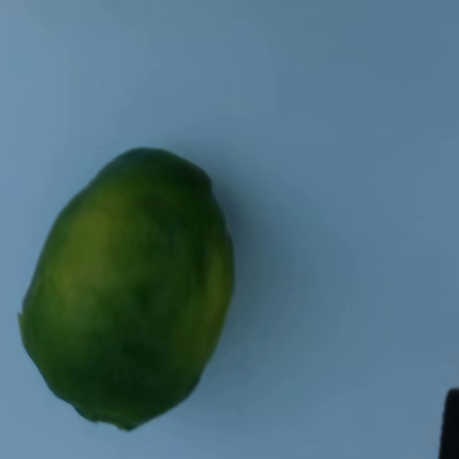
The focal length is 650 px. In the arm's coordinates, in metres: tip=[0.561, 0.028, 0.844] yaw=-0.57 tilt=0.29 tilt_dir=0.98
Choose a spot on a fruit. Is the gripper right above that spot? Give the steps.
Fruit: at (127, 297)
Spot straight below the gripper: (176, 349)
Error right in the picture ≈ -0.014 m
Error up in the picture ≈ 0.016 m
Picture right, in the arm's axes = (cos(yaw), sin(yaw)) = (cos(-0.57), sin(-0.57)) = (0.842, -0.540)
Picture up, in the arm's axes = (-sin(yaw), cos(yaw)) = (0.540, 0.842)
Move = error right × picture right + error up × picture up = -0.014 × (0.842, -0.540) + 0.016 × (0.540, 0.842) = (-0.003, 0.021) m
Target = tip + move = (0.561, 0.028) + (-0.003, 0.021) = (0.558, 0.049) m
Length of the move = √((-0.003)² + 0.021²) = 0.021 m
Lined up (within 0.02 m)? 0.021 ≥ 0.02, so no
